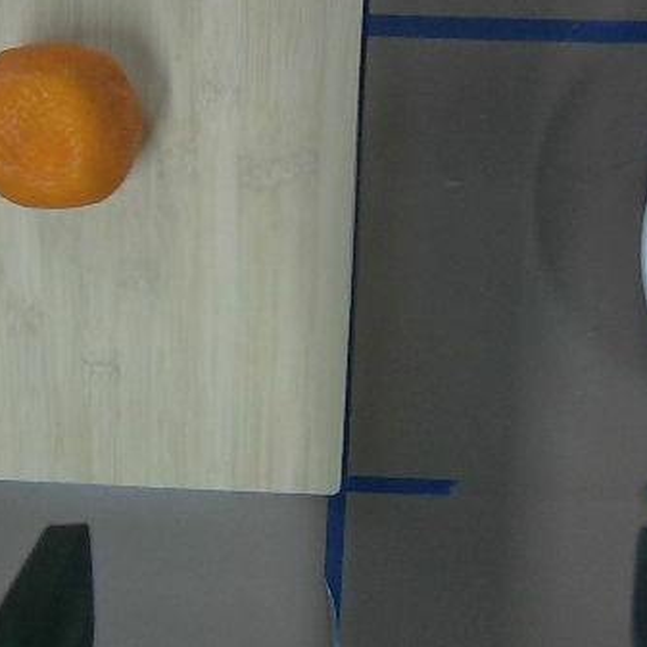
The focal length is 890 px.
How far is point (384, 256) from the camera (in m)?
0.445
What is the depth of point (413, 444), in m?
0.473
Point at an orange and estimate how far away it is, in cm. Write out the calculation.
Position in the image: (54, 123)
Edge pixels: (53, 43), (53, 206)
Span in pixels = 206 - 43 = 163 px
Actual span ~ 6.7 cm
Depth = focal length * actual span / span in pixels = 890 * 6.7 / 163 = 36.6 cm
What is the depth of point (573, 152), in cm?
42.9
